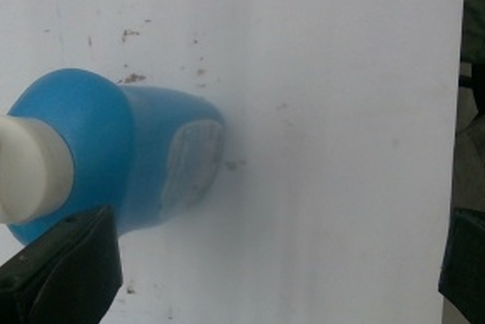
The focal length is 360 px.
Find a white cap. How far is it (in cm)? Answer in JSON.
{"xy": [7, 152], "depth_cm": 9.7}
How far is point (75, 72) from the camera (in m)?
0.132
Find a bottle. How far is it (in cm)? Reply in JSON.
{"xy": [95, 142], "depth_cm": 12.3}
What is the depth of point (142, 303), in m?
0.320
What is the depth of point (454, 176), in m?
0.414
